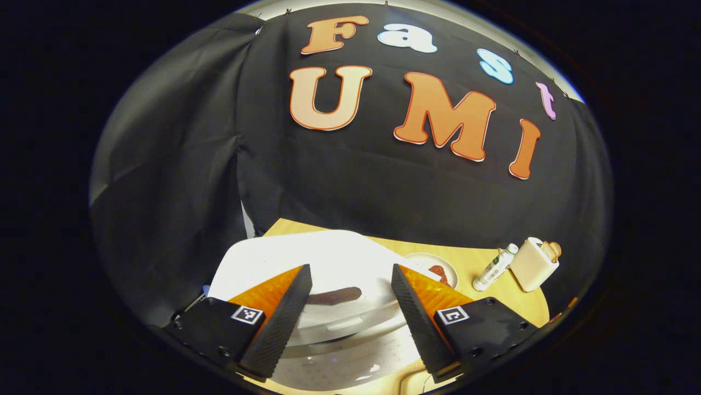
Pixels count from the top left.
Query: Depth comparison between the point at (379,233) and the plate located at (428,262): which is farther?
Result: the point at (379,233)
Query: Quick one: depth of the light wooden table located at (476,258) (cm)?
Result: 53.6 cm
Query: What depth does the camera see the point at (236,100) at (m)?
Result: 0.552 m
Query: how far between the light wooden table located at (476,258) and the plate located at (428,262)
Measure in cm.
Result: 26.6 cm
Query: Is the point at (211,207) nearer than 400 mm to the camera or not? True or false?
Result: false
